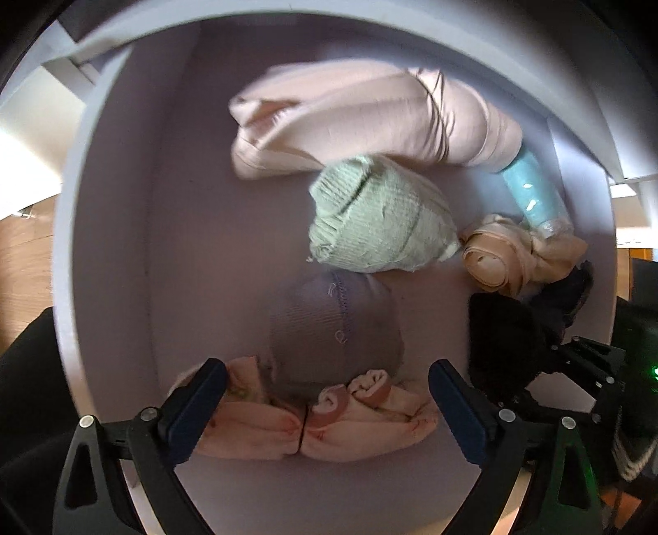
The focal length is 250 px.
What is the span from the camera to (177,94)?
0.460ft

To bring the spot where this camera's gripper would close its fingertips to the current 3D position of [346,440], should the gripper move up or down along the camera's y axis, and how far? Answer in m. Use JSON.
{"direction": "down", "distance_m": 0.043}

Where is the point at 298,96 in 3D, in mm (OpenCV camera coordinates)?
(-16, -108, 114)

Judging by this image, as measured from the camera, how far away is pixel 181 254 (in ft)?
0.526

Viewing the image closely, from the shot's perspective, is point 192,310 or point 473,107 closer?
point 473,107

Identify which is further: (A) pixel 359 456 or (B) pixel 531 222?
(B) pixel 531 222

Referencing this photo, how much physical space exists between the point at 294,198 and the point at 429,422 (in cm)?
16.4

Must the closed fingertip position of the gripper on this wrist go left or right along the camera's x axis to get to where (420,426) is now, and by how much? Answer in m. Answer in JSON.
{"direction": "right", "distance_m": 0.050}

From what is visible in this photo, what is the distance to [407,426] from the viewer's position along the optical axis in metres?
0.112

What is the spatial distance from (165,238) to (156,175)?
0.169 ft

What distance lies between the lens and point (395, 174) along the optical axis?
0.120 m

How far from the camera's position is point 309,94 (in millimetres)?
113

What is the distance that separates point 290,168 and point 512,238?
161mm

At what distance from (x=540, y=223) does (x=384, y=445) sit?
7.90 inches

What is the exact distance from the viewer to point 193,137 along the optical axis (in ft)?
0.503

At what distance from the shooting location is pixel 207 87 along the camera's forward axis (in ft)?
0.490

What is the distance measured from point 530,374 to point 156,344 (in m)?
0.258

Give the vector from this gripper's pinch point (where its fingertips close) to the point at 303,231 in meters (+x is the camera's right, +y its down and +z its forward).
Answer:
(-0.016, -0.072, 0.040)

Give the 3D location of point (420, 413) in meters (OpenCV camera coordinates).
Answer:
(0.050, 0.068, 0.117)

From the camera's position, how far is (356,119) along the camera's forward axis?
11.9 centimetres

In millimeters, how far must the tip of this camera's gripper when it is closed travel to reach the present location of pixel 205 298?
96

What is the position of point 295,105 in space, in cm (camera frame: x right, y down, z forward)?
(-1.7, -10.2, 11.6)

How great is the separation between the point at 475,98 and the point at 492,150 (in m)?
0.043

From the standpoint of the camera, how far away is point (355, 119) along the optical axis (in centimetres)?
11.9

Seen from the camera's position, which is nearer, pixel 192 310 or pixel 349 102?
pixel 349 102
